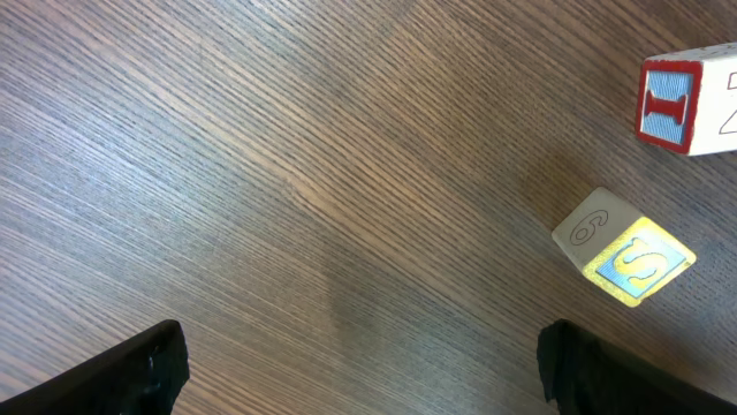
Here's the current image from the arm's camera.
remaining stroke from the jaw tips to the pale wooden cube near (623, 251)	0.043 meters
the top cube near (686, 102) relative offset (hand frame)	right: 0.102 meters, up: 0.051 meters, forward: 0.050 meters
lateral correction for the pale wooden cube near (623, 251)	right: 0.093 meters
